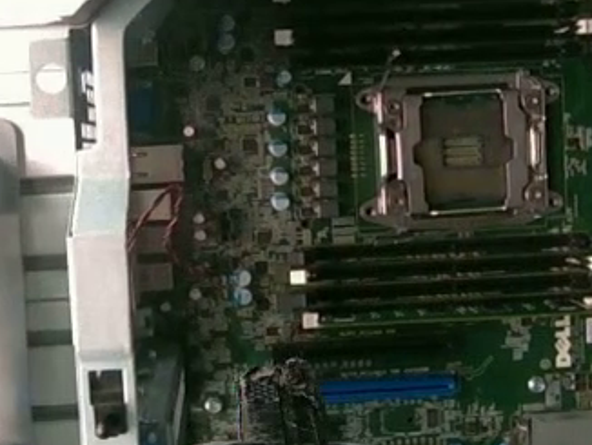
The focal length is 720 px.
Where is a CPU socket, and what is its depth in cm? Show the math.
Pixel: (462, 137)
Opposite edges: (377, 155), (546, 148)
Size in the image = √((546 - 377)² + (155 - 148)²) = 169 px
Physical size ≈ 8.5 cm
Distance from the camera = focal length × physical size / size in the image = 720 × 8.5 / 169 = 36.2 cm
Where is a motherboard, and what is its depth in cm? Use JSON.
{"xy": [431, 206], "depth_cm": 35.5}
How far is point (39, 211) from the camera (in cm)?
37.2
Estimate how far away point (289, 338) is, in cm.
35.8
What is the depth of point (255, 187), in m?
0.35
